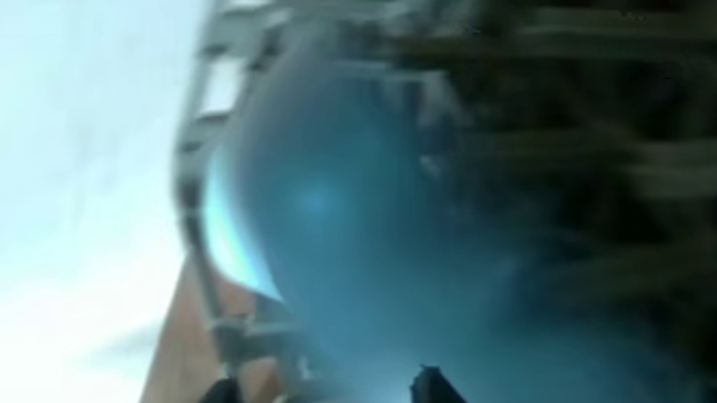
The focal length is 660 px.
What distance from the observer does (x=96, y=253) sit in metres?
0.781

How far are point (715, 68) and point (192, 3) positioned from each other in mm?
430

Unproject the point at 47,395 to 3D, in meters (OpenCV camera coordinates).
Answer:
(-0.512, 0.320, 1.059)

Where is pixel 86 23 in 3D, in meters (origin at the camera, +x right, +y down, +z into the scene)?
(-0.220, -0.145, 0.518)

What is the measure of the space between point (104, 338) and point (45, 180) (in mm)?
393

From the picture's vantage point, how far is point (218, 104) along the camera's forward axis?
473 millimetres

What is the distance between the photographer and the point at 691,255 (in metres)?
0.223

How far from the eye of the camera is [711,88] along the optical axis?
0.704ft

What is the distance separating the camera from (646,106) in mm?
231

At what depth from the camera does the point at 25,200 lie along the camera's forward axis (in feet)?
2.167

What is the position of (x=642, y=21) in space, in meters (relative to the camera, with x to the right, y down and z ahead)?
(0.093, -0.059, 0.221)

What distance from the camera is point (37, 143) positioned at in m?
0.604

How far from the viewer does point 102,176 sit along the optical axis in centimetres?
67.1

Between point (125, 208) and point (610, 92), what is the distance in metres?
0.609

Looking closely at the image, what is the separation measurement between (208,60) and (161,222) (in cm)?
39.2

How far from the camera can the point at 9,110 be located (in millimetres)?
560

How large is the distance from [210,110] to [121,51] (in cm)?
13.8
